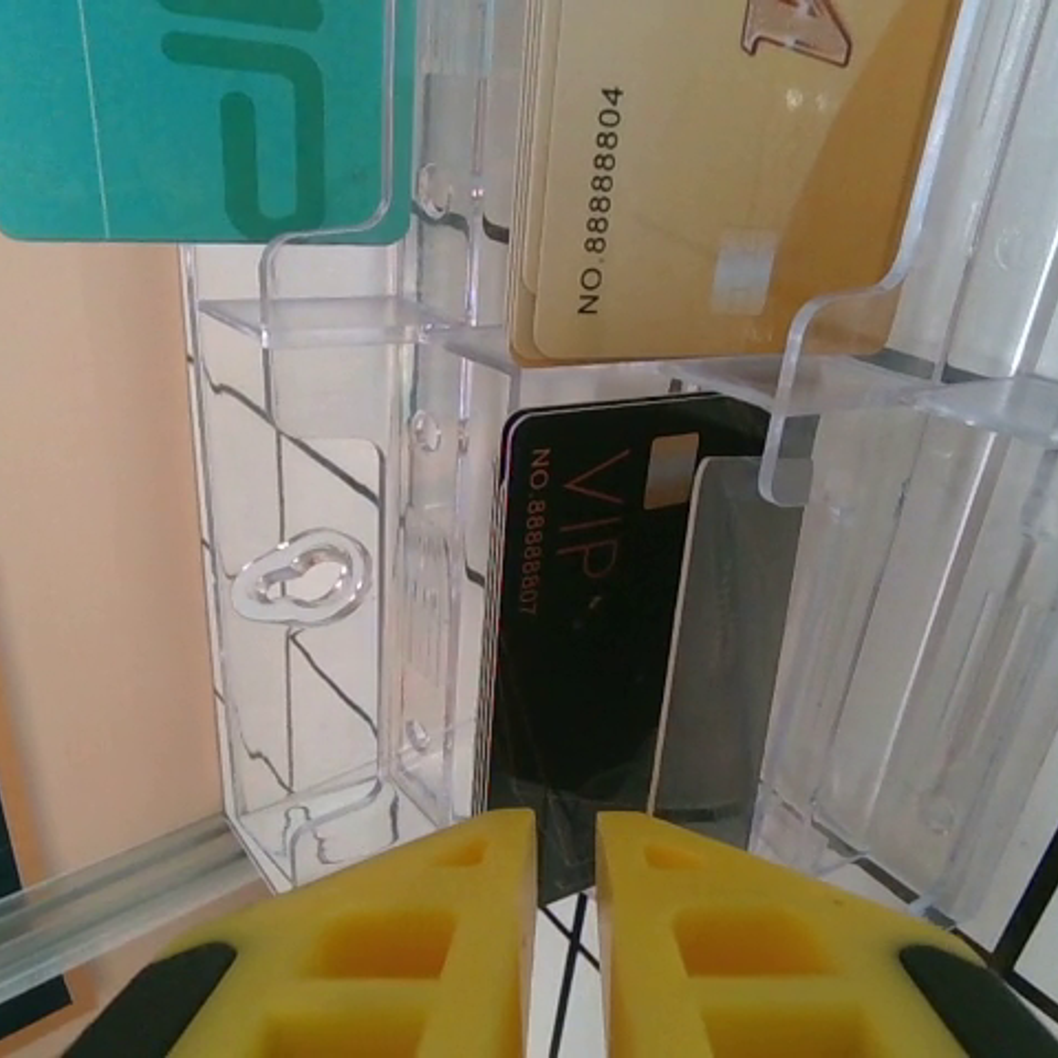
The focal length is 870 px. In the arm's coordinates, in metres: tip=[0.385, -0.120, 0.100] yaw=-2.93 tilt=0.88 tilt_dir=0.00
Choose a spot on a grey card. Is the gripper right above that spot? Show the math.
Grey card: at (724, 638)
Where the gripper would land: (961, 633)
Error right in the image ~ -0.021 m
Error up in the image ~ 0.003 m
Image right, in the arm's axes = (cos(yaw), sin(yaw)) = (cos(-2.93), sin(-2.93)) = (-0.978, -0.210)
Image up, in the arm's axes = (-sin(yaw), cos(yaw)) = (0.210, -0.978)
Move = error right * image right + error up * image up = -0.021 * (-0.978, -0.210) + 0.003 * (0.210, -0.978) = (0.021, 0.001) m
New position = tip + move = (0.385, -0.120) + (0.021, 0.001) = (0.406, -0.119) m
Distance to move = sqrt(0.021**2 + 0.001**2) = 0.021 m
Lined up (within 0.02 m)? 0.021 >= 0.02, so no
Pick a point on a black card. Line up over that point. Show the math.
Black card: at (567, 638)
Where the gripper would land: (961, 633)
Error right in the image ~ -0.027 m
Error up in the image ~ 0.009 m
Image right, in the arm's axes = (cos(yaw), sin(yaw)) = (cos(-2.93), sin(-2.93)) = (-0.978, -0.210)
Image up, in the arm's axes = (-sin(yaw), cos(yaw)) = (0.210, -0.978)
Move = error right * image right + error up * image up = -0.027 * (-0.978, -0.210) + 0.009 * (0.210, -0.978) = (0.028, -0.003) m
New position = tip + move = (0.385, -0.120) + (0.028, -0.003) = (0.413, -0.123) m
Distance to move = sqrt(0.028**2 + (-0.003)**2) = 0.028 m
Lined up before the move (within 0.02 m)? 0.028 >= 0.02, so no
